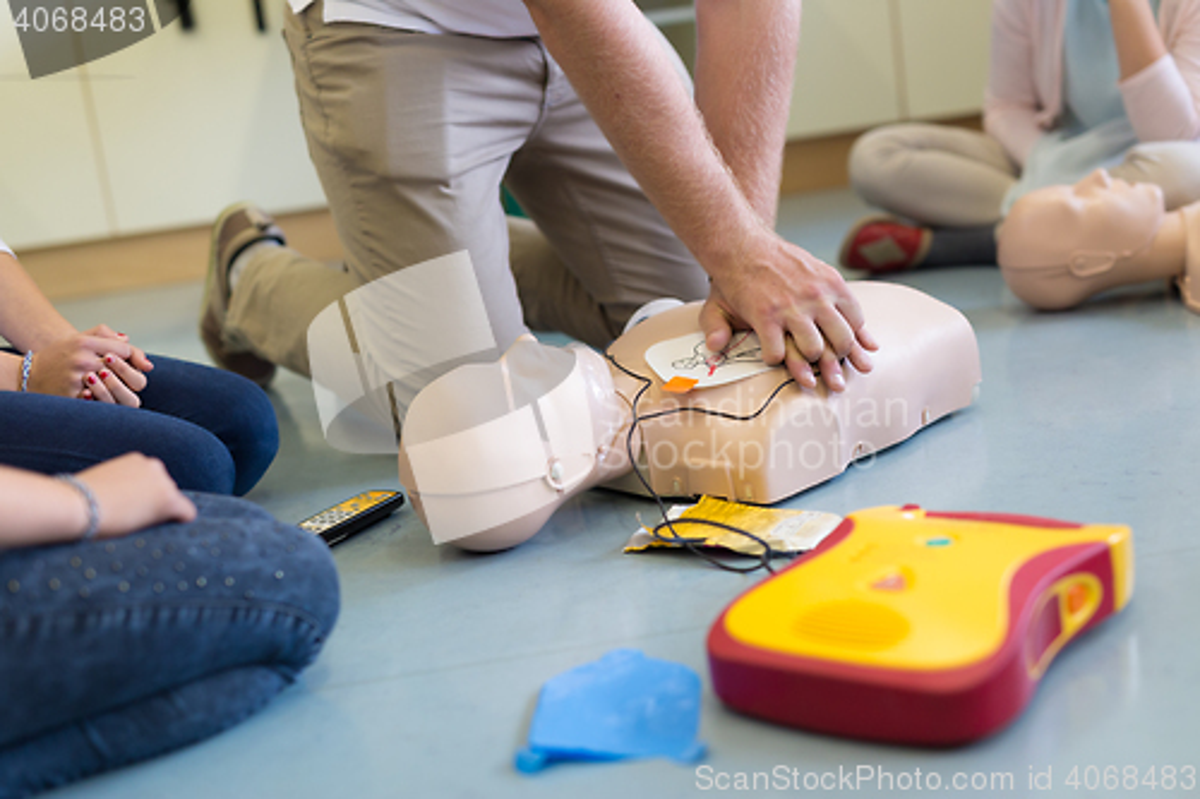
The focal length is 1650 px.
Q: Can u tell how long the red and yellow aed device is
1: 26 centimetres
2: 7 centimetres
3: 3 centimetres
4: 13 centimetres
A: 1
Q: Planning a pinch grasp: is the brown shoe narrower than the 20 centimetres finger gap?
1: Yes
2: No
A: 1
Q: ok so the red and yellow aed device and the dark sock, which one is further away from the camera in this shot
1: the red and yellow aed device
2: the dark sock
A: 2
